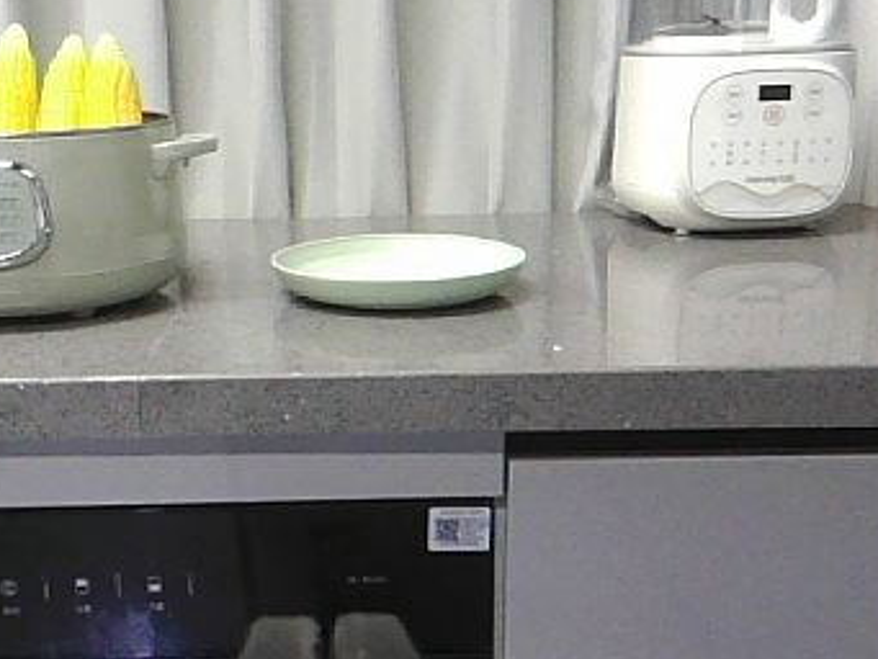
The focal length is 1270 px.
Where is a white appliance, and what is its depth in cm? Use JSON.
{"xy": [737, 57], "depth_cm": 114.4}
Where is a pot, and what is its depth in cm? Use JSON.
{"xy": [24, 225], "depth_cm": 86.4}
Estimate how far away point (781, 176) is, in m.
1.16
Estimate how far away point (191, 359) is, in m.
0.81
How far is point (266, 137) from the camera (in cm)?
135.6
